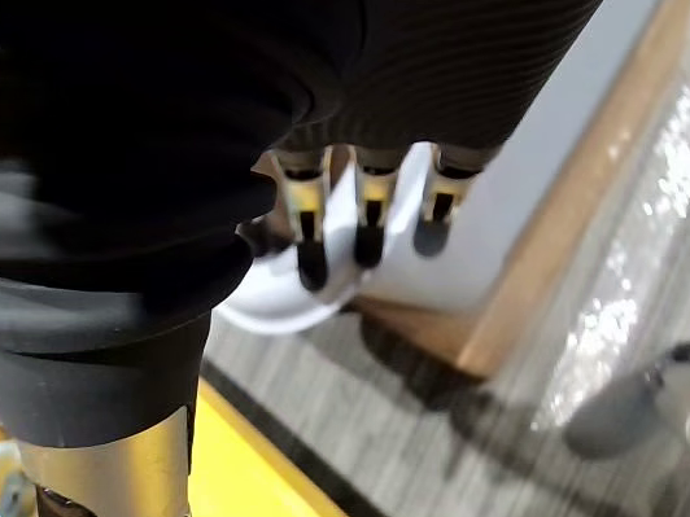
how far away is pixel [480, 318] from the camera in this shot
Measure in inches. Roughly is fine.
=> 20 in
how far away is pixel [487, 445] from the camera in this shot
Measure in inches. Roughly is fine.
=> 22 in
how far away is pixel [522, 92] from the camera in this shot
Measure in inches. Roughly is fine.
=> 3 in
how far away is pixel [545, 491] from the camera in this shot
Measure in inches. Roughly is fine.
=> 20 in
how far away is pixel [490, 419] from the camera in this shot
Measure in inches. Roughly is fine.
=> 23 in
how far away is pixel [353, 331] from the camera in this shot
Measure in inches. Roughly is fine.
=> 28 in
